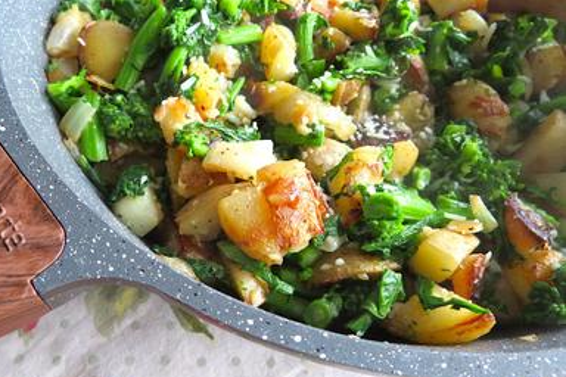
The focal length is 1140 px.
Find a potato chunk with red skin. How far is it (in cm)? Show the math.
Location: (274, 212)
Edge pixels: (232, 240), (316, 184)
Size in pixels = sqrt((316 - 232)**2 + (240 - 184)**2) = 101 px
Actual size ~ 3.5 cm
Distance = focal length * actual size / size in pixels = 1140 * 3.5 / 101 = 39.5 cm
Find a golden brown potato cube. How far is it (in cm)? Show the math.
Location: (437, 323)
Edge pixels: (386, 320), (493, 326)
Size in pixels = sqrt((493 - 386)**2 + (326 - 320)**2) = 107 px
Actual size ~ 3.8 cm
Distance = focal length * actual size / size in pixels = 1140 * 3.8 / 107 = 40.5 cm
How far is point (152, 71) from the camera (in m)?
0.462
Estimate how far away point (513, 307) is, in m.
0.431
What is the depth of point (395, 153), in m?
0.453
